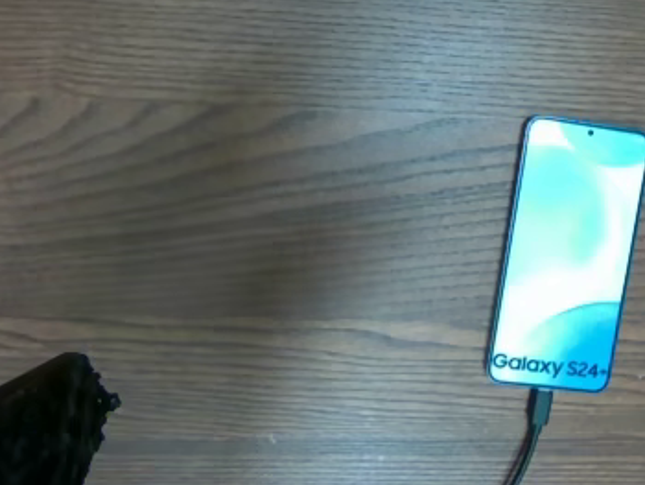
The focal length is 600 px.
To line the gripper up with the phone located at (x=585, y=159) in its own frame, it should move 11.0 centimetres to the right and 7.0 centimetres down.
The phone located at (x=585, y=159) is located 27.5 centimetres from the end effector's fingertips.
